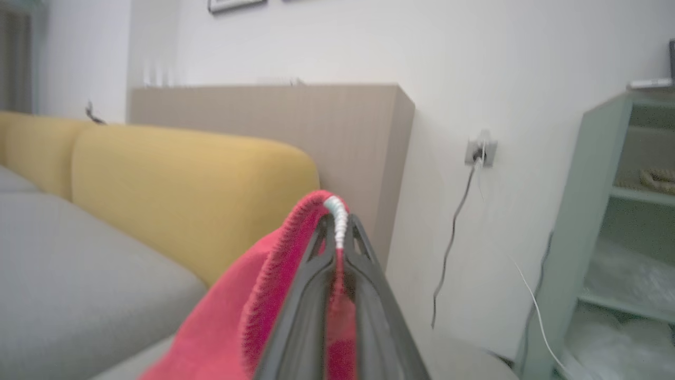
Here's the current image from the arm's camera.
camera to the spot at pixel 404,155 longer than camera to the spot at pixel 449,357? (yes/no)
yes
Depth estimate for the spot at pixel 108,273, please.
523 millimetres
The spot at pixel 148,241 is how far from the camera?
776 millimetres
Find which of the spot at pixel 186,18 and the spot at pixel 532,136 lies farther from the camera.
the spot at pixel 186,18
